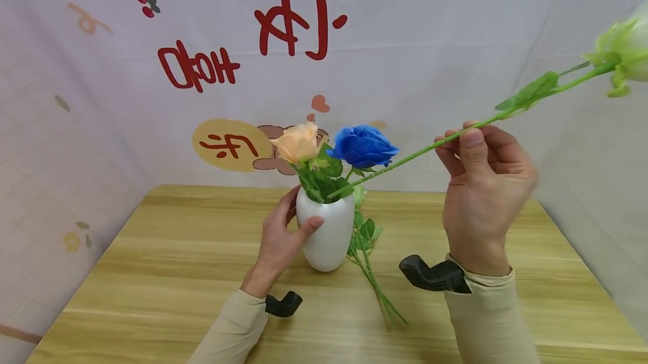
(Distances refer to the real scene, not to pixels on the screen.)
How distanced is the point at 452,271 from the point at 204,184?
59.5 centimetres

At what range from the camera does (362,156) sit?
0.332 m

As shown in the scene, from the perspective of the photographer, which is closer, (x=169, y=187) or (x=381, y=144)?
(x=381, y=144)

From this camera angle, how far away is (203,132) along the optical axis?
1.939 feet

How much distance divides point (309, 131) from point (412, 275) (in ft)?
0.764

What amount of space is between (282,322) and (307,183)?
11.43 inches

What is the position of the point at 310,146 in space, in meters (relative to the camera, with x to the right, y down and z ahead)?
(-0.018, -0.053, 0.359)

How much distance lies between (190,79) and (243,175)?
28.7cm

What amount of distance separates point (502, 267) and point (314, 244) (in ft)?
0.833

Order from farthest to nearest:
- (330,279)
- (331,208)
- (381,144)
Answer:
(330,279)
(331,208)
(381,144)

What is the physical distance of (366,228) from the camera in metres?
0.623

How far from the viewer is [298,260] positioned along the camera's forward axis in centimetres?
57.4

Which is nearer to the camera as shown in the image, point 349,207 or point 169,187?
point 349,207

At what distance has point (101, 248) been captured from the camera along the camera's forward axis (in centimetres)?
58.9

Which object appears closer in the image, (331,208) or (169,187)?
(331,208)

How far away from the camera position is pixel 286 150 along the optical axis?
1.240ft

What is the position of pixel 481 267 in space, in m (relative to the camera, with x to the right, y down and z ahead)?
(0.159, 0.096, 0.288)

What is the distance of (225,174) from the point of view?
2.229 ft

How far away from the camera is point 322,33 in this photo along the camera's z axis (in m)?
0.433

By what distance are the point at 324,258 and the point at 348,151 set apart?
0.240 m

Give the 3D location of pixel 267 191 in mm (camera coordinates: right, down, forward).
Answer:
(-152, 28, 729)

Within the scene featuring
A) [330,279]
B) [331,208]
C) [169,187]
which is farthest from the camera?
[169,187]

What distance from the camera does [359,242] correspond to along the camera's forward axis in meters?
0.607
